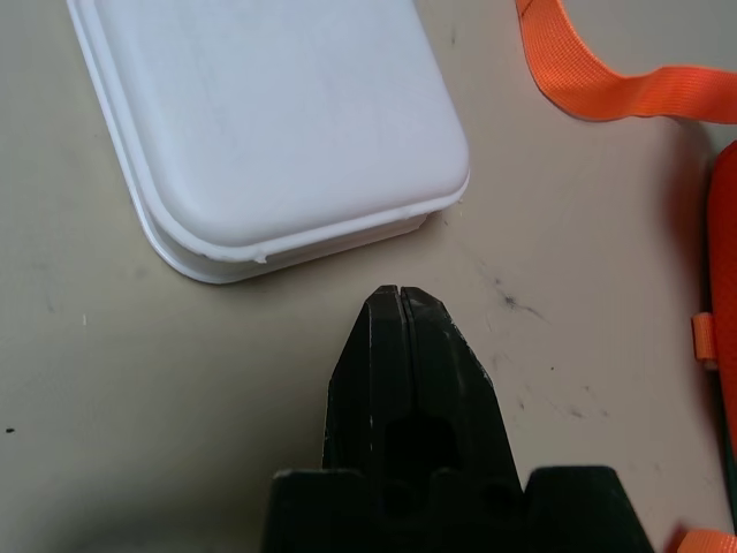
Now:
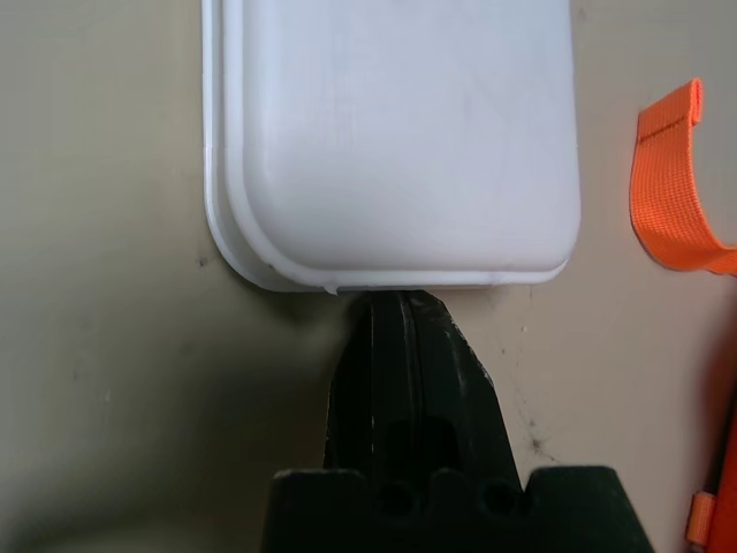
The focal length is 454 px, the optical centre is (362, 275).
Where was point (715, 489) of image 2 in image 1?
[710, 307]
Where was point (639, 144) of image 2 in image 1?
[521, 18]
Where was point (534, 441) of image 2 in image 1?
[508, 300]
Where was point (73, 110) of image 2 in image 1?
out of view
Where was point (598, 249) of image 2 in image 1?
[514, 120]
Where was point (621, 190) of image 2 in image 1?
[520, 65]
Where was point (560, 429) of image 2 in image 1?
[530, 285]
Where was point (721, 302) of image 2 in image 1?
[660, 142]
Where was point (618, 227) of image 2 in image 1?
[529, 98]
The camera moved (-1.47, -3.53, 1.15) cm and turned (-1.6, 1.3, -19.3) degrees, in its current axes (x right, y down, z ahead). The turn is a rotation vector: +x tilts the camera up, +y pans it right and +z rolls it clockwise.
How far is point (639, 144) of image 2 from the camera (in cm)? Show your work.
Match in image 1: (521, 18)
Lens distortion: small
Without the rotation = (521, 18) rotated by (1.6, -1.3, 19.3) degrees = (590, 70)
Parallax in y = 70 - 144 = -74 px
Pixels from centre = 70 - 275 = -205 px
Depth = (focal length · move down - pixels from centre · move ahead) / parallax = (454 · (-3.53) - (-205) · 1.15) / (-74) = (-1602.62 - (-235.75)) / (-74) = -1366.87 / (-74) = 18.5 cm
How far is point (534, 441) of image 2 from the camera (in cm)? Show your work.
Match in image 1: (508, 300)
Lens distortion: small
Without the rotation = (508, 300) rotated by (1.6, -1.3, 19.3) degrees = (482, 332)
Parallax in y = 332 - 441 = -109 px
Pixels from centre = 332 - 275 = 57 px
Depth = (focal length · move down - pixels from centre · move ahead) / parallax = (454 · (-3.53) - 57 · 1.15) / (-109) = (-1602.62 - 65.55) / (-109) = -1668.17 / (-109) = 15.3 cm
